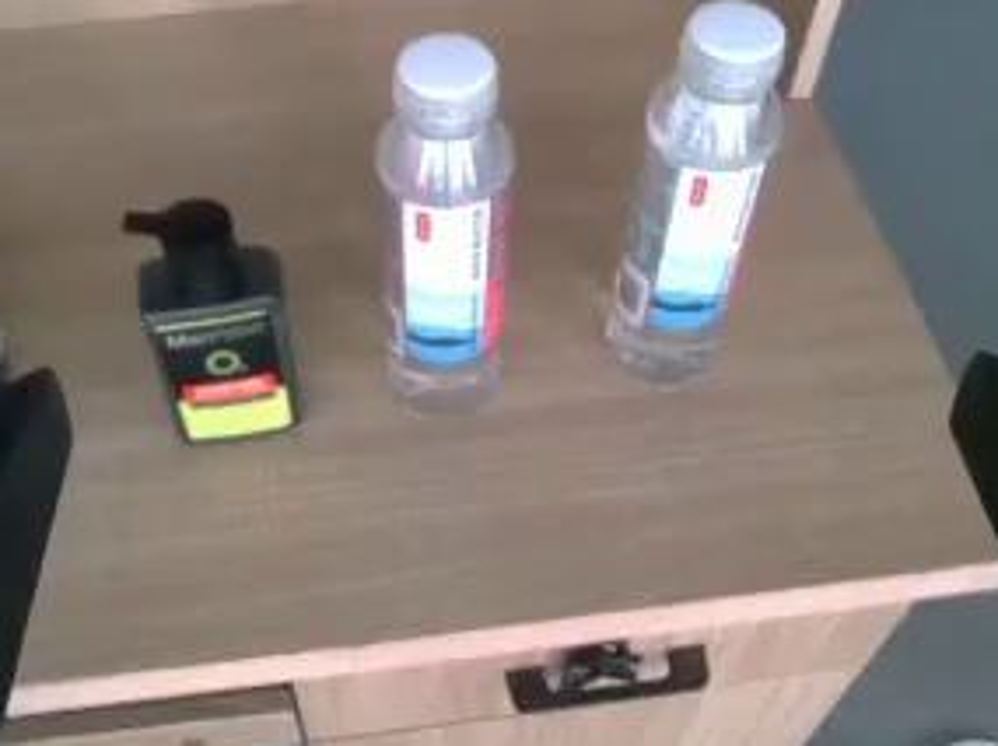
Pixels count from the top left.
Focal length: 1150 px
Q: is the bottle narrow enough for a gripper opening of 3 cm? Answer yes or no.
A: No.
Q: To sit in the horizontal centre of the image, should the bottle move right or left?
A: Left.
